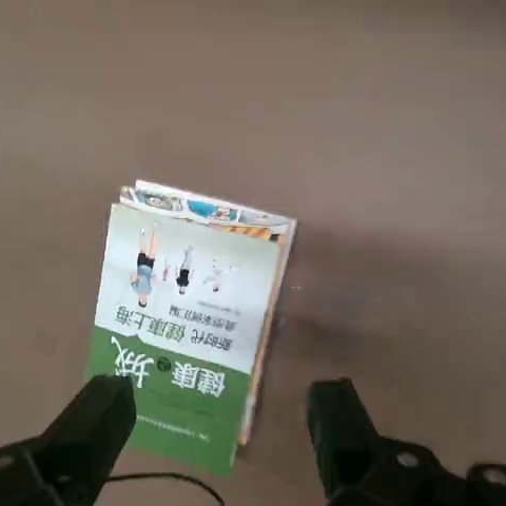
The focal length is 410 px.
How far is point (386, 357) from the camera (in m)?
0.39
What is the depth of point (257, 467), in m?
0.44
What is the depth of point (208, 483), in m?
0.45
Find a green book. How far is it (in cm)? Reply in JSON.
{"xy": [194, 268], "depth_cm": 39.9}
